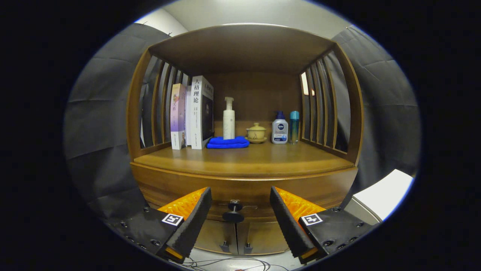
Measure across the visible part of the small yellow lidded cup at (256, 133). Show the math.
Physical size ≈ 6.8 cm
Edge pixels: (247, 133), (265, 133)
Apparent size = 265 - 247 = 18 px
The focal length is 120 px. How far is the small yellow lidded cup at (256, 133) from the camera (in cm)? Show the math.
Distance = focal length × physical size / apparent size = 120 × 6.8 / 18 = 45.3 cm
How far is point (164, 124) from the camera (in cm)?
35.5
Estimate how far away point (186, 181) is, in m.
0.19
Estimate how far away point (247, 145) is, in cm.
38.7
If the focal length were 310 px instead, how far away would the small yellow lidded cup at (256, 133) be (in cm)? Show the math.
Distance = focal length × physical size / apparent size = 310 × 6.8 / 18 = 117.1 cm
